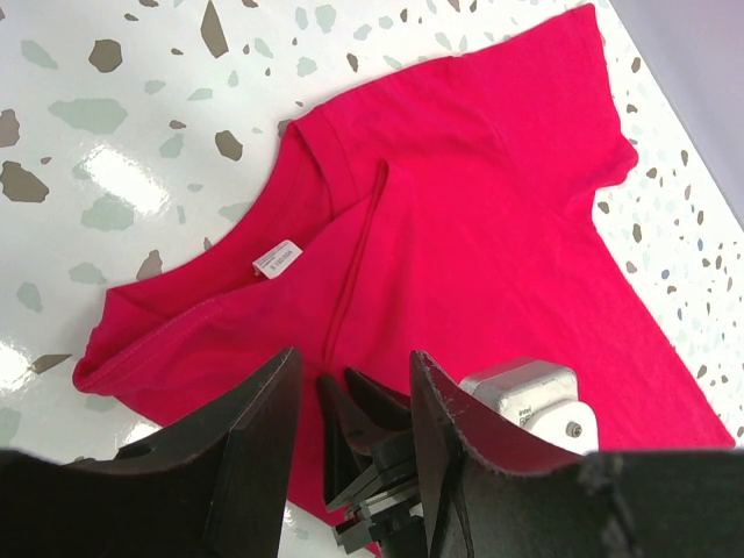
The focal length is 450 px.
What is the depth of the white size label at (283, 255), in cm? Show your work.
Real size ≈ 2.7 cm
Endpoints: (258, 273), (297, 246)
Size in pixels = √((297 - 258)² + (273 - 246)²) = 47 px
Distance from the camera = focal length × real size / size in pixels = 450 × 2.7 / 47 = 25.9 cm
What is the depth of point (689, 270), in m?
0.531
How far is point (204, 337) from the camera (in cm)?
24.6
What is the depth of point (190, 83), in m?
0.262
